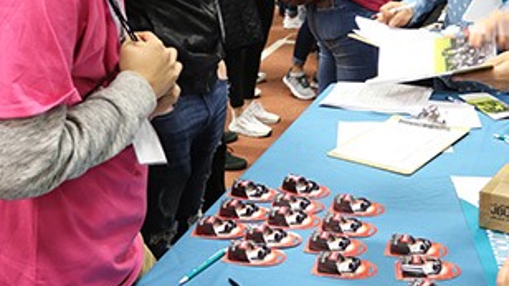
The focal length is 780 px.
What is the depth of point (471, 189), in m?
1.815
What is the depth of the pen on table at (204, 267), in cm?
147.6
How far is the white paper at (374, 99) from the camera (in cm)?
249.3
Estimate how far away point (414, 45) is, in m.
1.953
